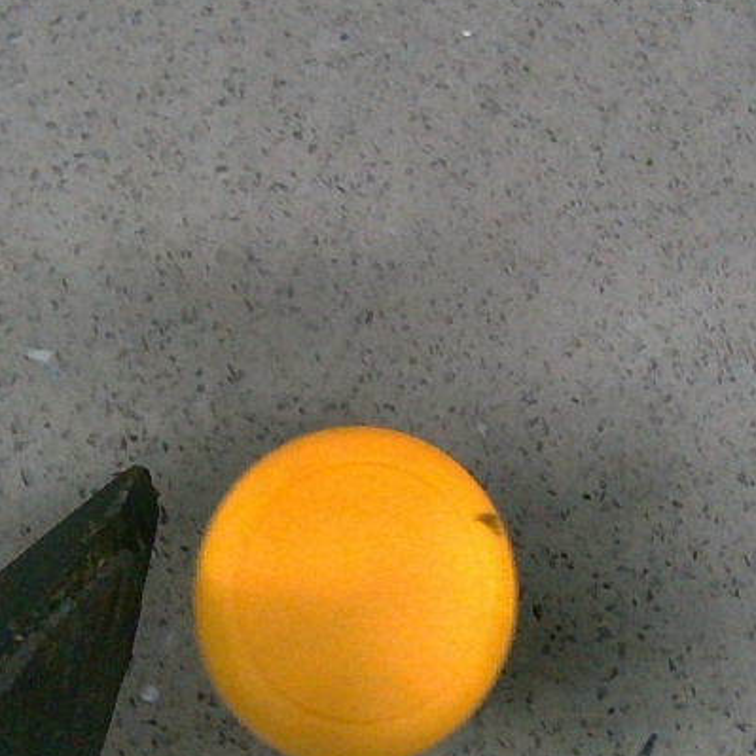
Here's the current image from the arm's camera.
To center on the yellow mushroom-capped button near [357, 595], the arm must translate left.
